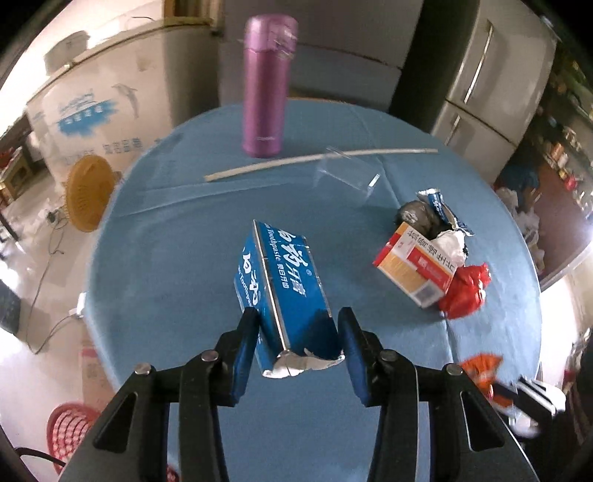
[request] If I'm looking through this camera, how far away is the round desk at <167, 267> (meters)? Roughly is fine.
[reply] 0.19 meters
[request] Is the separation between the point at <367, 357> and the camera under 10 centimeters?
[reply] yes
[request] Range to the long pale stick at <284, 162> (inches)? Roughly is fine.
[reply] 12 inches
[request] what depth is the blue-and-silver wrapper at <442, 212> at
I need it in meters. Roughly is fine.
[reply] 0.23 meters
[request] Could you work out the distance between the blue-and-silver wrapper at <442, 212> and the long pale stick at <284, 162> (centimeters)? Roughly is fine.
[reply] 22 centimeters
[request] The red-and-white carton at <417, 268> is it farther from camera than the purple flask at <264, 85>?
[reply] no
